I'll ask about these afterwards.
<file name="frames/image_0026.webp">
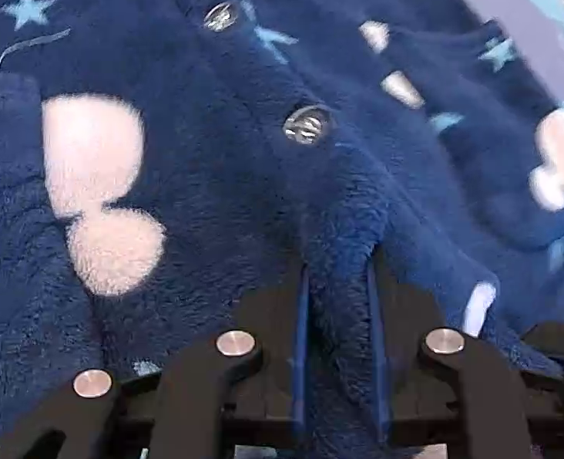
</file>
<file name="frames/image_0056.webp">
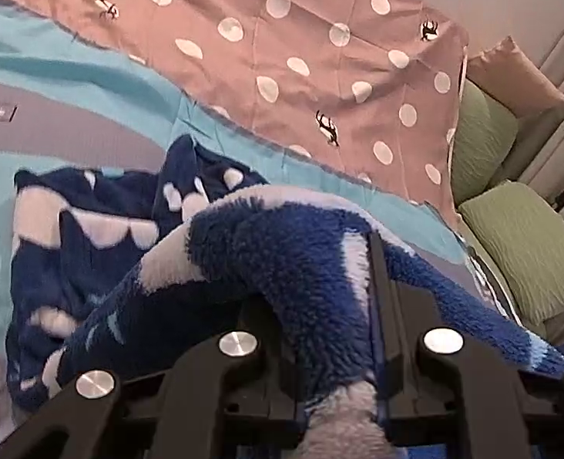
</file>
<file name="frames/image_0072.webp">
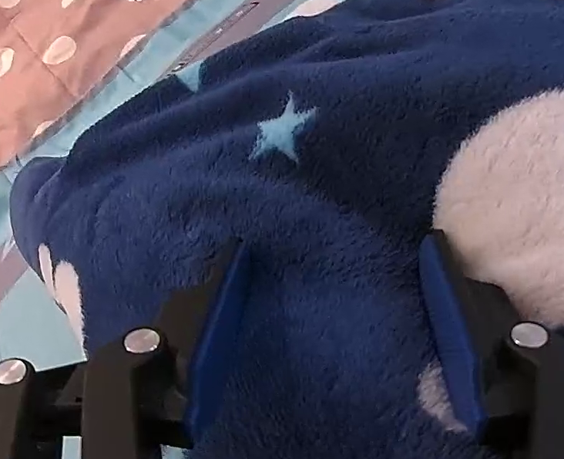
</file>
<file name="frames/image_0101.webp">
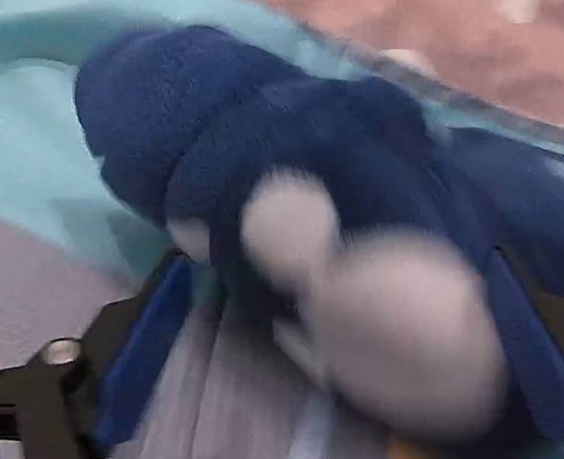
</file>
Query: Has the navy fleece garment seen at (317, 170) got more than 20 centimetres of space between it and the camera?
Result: no
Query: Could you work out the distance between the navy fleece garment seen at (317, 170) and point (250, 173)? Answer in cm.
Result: 2.0 centimetres
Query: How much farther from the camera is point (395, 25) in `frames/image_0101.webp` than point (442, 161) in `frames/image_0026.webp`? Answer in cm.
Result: 15.8 centimetres
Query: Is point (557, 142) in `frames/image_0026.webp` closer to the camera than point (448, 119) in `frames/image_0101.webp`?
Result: yes
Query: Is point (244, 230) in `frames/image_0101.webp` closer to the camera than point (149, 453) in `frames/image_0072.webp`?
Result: no
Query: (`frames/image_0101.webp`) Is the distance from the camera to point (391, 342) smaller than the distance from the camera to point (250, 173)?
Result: yes
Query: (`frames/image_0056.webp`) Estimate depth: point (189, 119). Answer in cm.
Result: 84.3 centimetres
